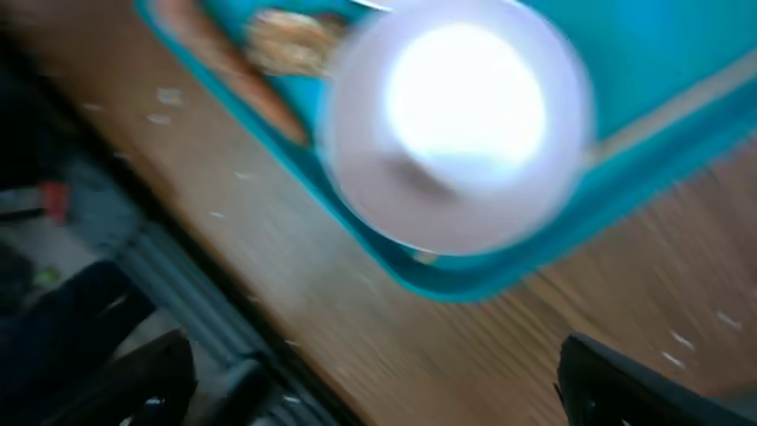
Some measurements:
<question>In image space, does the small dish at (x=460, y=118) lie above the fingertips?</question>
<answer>Yes.</answer>
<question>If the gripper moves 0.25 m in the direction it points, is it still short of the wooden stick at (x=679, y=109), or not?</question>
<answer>No.</answer>
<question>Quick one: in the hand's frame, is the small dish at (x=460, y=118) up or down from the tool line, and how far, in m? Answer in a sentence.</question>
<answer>The up/down offset of the small dish at (x=460, y=118) from the tool axis, in gripper coordinates, is 0.030 m up.</answer>
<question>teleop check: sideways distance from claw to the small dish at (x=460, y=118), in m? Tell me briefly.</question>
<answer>Approximately 0.046 m right.</answer>
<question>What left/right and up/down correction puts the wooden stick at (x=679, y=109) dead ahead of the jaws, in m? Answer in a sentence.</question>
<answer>The move is 0.147 m right and 0.040 m up.</answer>
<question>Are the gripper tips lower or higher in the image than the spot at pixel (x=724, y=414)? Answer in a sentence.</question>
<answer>In the image, the gripper tips appear higher than the spot at pixel (x=724, y=414).</answer>
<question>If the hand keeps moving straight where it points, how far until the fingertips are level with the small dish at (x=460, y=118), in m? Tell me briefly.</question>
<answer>Roughly 0.141 m.</answer>
